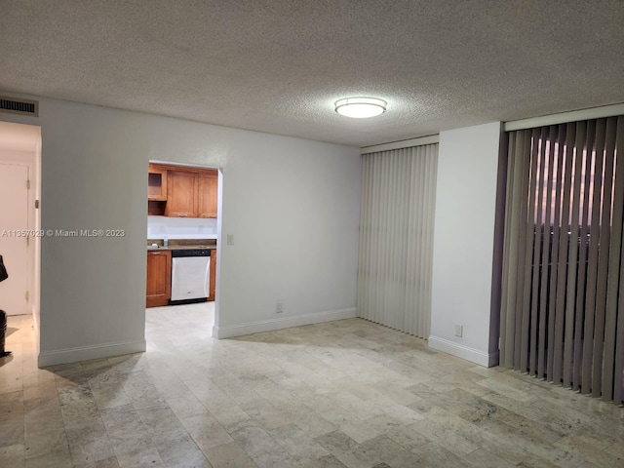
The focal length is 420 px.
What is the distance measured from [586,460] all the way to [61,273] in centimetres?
430

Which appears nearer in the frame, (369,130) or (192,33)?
(192,33)

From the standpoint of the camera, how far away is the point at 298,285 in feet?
17.7

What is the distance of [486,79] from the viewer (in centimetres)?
282

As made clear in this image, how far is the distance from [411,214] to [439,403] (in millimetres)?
2448

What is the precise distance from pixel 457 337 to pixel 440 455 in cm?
202

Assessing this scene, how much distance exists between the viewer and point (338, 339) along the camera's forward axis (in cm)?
489

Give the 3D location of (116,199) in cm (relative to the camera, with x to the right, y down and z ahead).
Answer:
(-190, -34, 404)

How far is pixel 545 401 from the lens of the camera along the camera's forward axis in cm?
337

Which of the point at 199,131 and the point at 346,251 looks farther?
the point at 346,251

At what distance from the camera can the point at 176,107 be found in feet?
12.7

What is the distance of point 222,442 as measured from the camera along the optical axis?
104 inches

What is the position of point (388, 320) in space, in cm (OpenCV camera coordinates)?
(102, 115, 553)

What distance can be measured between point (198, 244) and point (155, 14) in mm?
5348

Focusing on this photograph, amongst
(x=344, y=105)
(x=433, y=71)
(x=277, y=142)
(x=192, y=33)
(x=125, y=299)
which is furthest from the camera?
(x=277, y=142)

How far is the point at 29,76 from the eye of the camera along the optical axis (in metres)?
3.07

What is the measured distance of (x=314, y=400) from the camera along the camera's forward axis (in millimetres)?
3285

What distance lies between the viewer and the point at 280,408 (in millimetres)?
3131

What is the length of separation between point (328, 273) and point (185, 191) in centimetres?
271

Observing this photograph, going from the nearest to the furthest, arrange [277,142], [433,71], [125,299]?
[433,71], [125,299], [277,142]

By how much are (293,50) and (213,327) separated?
3.48 metres

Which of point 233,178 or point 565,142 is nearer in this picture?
point 565,142

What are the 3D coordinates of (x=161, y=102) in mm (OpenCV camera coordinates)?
(-1346, -1172, 3715)
